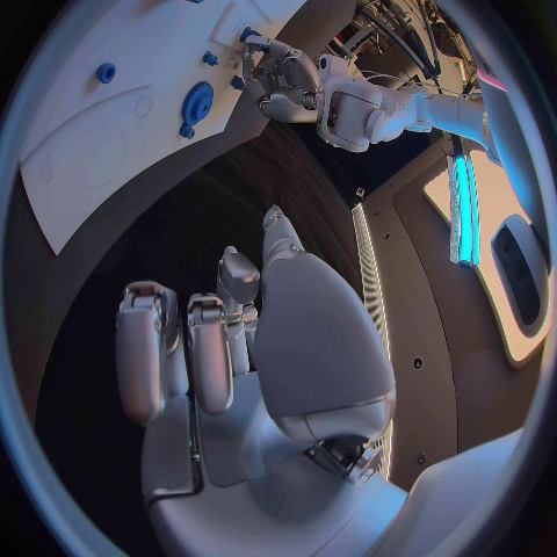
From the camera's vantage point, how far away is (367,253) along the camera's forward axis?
2015 mm

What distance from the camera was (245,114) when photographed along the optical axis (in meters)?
0.378

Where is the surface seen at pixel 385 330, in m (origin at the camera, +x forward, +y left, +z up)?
(1.339, -1.153, -0.430)

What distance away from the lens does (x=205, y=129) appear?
0.264 meters

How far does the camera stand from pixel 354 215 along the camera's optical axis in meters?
2.634

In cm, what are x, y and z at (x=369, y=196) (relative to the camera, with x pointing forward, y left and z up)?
(249.8, -181.5, 123.3)

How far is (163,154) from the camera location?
7.88 inches

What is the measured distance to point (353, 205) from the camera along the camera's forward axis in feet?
9.126

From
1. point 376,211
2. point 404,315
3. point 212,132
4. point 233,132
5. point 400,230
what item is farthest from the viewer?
point 376,211

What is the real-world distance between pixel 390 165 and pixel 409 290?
6.593 ft

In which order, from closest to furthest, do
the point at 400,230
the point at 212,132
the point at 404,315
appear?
the point at 212,132, the point at 404,315, the point at 400,230

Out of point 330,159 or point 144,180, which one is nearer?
point 144,180

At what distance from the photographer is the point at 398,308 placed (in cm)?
132.7

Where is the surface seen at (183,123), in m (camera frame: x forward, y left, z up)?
(0.188, 0.150, 0.207)

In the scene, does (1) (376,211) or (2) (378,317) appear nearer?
(2) (378,317)

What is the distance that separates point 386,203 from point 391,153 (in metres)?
0.813

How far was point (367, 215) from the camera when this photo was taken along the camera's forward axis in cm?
236.0

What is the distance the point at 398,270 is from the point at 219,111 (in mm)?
2013

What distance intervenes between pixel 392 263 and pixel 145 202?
2.187m

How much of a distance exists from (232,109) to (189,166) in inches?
6.15

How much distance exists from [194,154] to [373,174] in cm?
311.1

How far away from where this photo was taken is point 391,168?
2.106 m

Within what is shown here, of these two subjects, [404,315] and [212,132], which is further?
[404,315]
